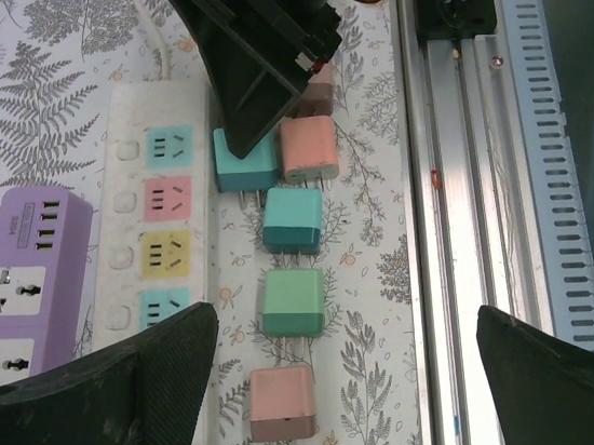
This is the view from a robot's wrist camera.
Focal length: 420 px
**What's the range from the camera to the brown-pink plug at (283, 402)? (Unit: meters) Number only.**
0.271

**Can the hand, opened 0.1 metres, get around the brown-pink plug at (283, 402)?**
yes

**distance from camera to the green plug at (294, 302)? (Unit: meters) Number only.**
0.287

**What's the distance to the metal rail at (467, 270) from the camera position? (Unit: meters) Number only.**
0.321

**width of the green plug at (294, 302)? (Unit: meters) Number only.**
0.043

